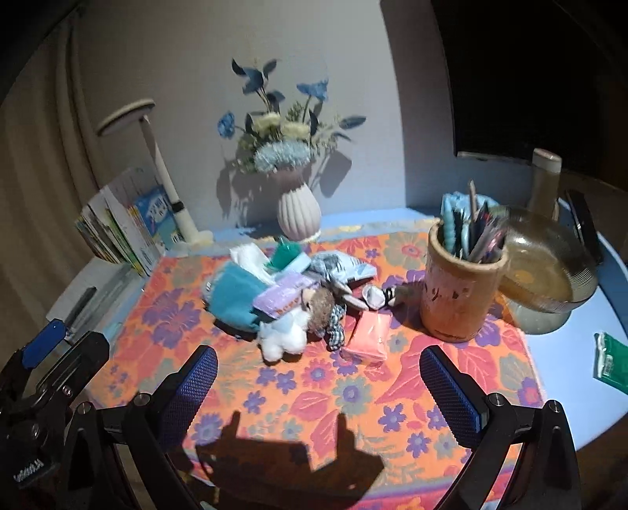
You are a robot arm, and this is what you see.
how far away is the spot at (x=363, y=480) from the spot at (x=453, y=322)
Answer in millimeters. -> ~197mm
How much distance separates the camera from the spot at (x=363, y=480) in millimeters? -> It's about 169mm away.
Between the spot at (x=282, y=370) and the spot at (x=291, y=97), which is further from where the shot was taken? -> The spot at (x=291, y=97) is farther.
